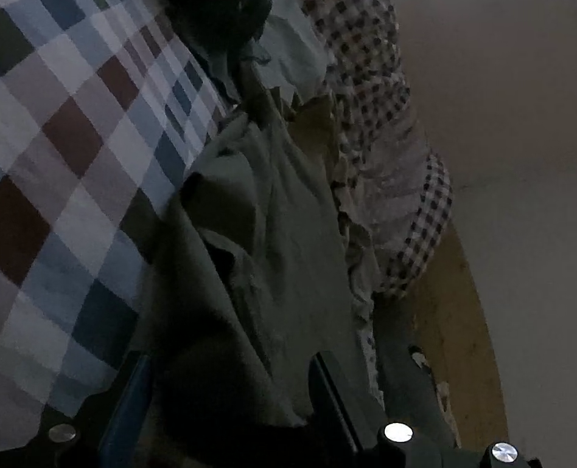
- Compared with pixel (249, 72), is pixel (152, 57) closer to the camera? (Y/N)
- Y
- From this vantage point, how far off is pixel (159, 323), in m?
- It's roughly 0.146 m from the lens.
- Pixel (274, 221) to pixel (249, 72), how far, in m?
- Roughly 0.233 m.
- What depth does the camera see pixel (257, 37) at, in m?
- Close to 0.444 m.
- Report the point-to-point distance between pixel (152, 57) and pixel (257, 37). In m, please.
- ~0.264 m
